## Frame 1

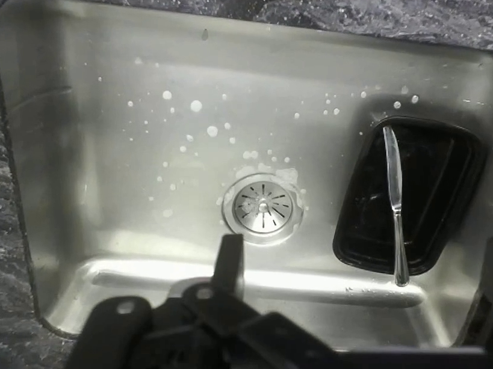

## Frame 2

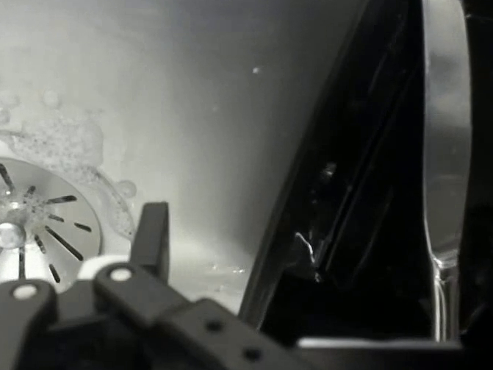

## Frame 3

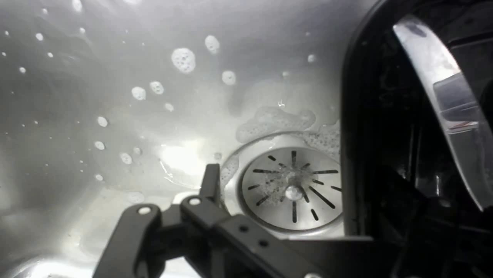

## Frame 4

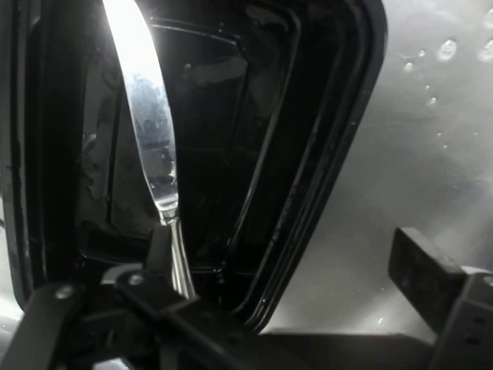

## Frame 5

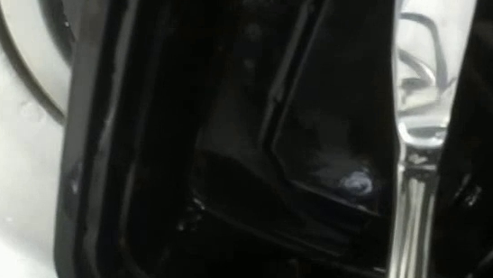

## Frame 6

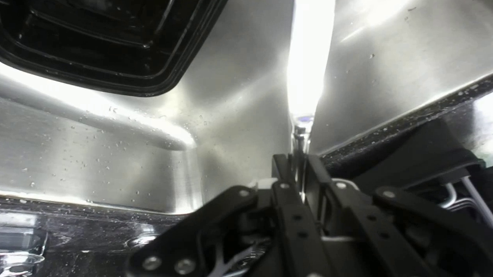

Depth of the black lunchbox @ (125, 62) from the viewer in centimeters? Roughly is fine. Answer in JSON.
{"value_cm": 29}

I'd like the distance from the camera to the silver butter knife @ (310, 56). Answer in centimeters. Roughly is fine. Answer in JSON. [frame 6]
{"value_cm": 13}

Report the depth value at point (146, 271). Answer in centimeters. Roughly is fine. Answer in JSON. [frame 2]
{"value_cm": 12}

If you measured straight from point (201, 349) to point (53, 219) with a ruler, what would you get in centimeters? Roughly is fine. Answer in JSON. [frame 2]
{"value_cm": 16}

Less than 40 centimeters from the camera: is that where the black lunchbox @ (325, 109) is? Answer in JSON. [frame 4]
{"value": true}

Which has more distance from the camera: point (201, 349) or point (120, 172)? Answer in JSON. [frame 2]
{"value": "point (120, 172)"}

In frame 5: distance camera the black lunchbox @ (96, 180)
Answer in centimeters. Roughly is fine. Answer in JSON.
{"value_cm": 16}

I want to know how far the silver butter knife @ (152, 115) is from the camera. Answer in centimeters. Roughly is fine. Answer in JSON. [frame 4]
{"value_cm": 20}

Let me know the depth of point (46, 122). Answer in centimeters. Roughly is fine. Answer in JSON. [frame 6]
{"value_cm": 30}

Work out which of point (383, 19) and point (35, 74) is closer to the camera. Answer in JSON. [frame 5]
{"value": "point (383, 19)"}

